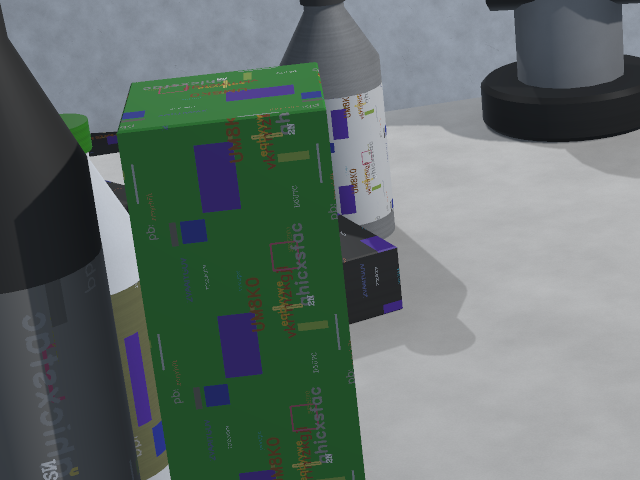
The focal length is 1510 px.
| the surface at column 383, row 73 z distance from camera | 3486mm |
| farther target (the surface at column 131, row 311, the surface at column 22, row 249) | The surface at column 131, row 311 |
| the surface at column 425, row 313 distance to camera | 877mm |
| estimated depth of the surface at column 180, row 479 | 587mm |
